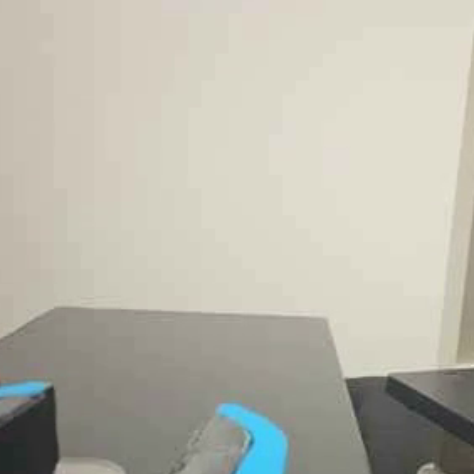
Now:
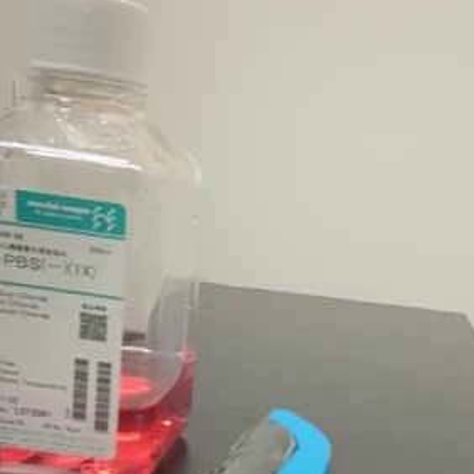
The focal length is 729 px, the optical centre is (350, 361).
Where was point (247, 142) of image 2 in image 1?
[117, 164]
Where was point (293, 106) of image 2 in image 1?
[160, 127]
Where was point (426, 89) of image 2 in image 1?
[289, 104]
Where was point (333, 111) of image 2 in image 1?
[201, 130]
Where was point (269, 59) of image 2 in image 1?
[131, 82]
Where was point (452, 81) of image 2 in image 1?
[315, 95]
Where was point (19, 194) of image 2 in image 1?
out of view
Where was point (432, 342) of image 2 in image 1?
[283, 346]
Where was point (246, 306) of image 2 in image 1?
[99, 326]
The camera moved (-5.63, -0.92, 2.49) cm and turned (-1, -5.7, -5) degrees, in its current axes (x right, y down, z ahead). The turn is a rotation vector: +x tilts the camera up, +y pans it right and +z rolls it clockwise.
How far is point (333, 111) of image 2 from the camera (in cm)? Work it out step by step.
Same point in image 1: (201, 130)
Lens distortion: small
Corrected for the turn = (201, 130) rotated by (1, 5.7, 5) degrees = (296, 110)
Disparity in x = 296 - 333 = -37 px
Pixels from centre = 296 - 350 = -54 px
Depth = (focal length × move right - pixels from centre × move ahead) / disparity = (729 × (-5.63) - (-54) × 2.49) / (-37) = (-4104.27 - (-134.46)) / (-37) = -3969.81 / (-37) = 107.3 cm
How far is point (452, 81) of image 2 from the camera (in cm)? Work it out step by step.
Same point in image 1: (315, 95)
Lens distortion: small
Corrected for the turn = (315, 95) rotated by (1, 5.7, 5) degrees = (412, 81)
Disparity in x = 412 - 452 = -40 px
Pixels from centre = 412 - 350 = 62 px
Depth = (focal length × move right - pixels from centre × move ahead) / disparity = (729 × (-5.63) - 62 × 2.49) / (-40) = (-4104.27 - 154.38) / (-40) = -4258.65 / (-40) = 106.5 cm
